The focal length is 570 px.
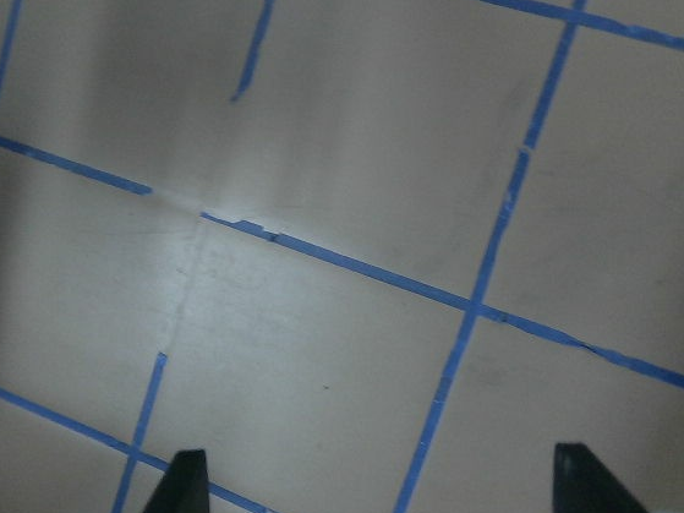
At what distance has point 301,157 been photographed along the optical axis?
0.49 m

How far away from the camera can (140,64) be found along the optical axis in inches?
20.23

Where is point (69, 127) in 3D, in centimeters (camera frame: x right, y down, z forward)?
(-25.7, -12.1, 53.2)

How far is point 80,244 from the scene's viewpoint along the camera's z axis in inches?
21.10

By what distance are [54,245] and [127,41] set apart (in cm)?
20.4

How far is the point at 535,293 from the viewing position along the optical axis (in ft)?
1.50

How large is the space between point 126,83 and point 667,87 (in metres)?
0.45

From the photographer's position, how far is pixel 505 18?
0.45m

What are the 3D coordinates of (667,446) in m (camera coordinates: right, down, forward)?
(0.253, 0.147, 0.443)

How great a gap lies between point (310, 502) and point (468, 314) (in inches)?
8.59

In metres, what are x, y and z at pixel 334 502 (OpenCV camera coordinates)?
(-0.006, 0.216, 0.499)

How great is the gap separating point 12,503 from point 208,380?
0.839 ft

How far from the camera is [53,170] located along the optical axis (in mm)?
537

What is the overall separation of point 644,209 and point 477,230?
0.12 meters

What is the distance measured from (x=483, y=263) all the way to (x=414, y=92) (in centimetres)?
15.1

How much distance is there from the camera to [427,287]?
0.47 m

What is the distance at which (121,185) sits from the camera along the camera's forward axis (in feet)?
1.72

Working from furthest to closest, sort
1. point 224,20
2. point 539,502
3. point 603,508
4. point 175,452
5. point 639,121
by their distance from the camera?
point 175,452
point 224,20
point 539,502
point 639,121
point 603,508

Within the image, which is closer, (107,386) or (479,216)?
(479,216)

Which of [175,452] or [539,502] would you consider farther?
[175,452]

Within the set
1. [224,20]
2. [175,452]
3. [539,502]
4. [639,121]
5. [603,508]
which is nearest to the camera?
[603,508]

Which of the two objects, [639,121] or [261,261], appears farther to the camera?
[261,261]

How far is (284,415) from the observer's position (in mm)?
505
